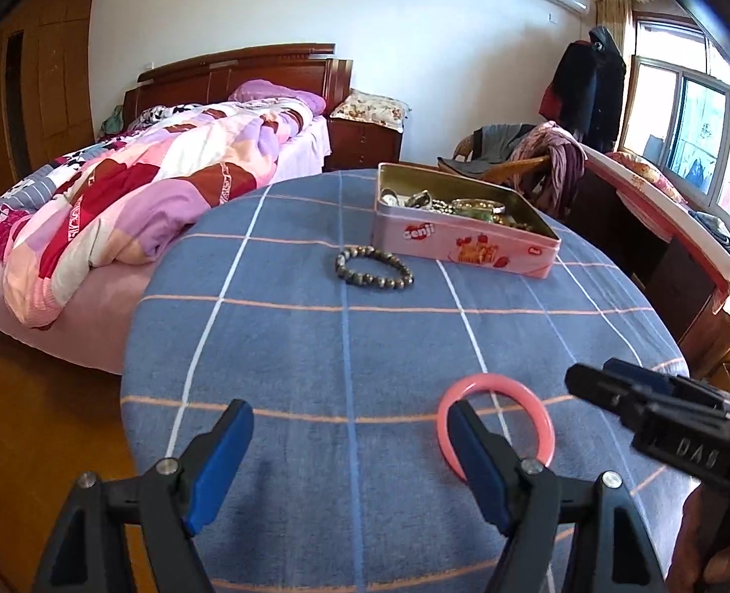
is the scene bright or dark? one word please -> bright
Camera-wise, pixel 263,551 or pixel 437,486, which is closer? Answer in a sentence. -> Of pixel 437,486 and pixel 263,551, the one nearer the lens is pixel 263,551.
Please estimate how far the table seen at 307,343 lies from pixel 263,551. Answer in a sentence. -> Measured point to point, the table seen at 307,343 and pixel 263,551 are 12.5 centimetres apart.
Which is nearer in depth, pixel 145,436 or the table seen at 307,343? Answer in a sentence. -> Of pixel 145,436 and the table seen at 307,343, nearest the camera position is pixel 145,436.
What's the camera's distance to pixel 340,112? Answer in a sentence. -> Pixel 340,112 sits 186.0 centimetres from the camera.
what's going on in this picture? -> robot-style grippers reach over a cloth-covered table with a pink ring, a beaded bracelet and a tin of jewelry on it, in a bedroom with an unmade bed.
